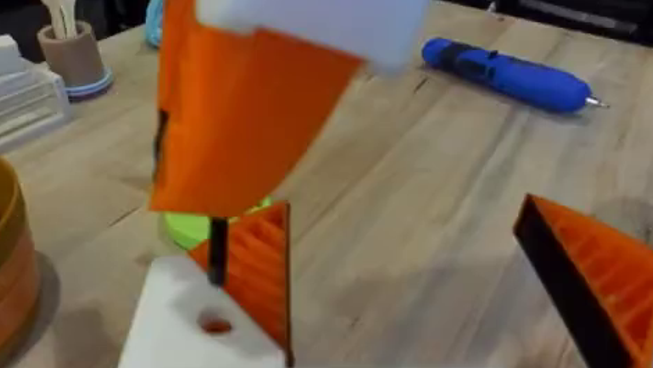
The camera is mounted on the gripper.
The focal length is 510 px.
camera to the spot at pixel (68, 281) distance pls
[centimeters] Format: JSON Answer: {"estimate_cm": 35.4}
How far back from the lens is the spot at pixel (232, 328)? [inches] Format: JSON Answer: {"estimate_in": 5.9}
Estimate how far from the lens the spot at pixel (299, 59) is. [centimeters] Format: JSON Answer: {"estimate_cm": 7.2}
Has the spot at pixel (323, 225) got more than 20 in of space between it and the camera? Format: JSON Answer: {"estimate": false}
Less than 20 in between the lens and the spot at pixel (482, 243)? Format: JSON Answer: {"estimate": true}
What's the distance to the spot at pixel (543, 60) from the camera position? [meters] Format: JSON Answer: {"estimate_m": 0.748}
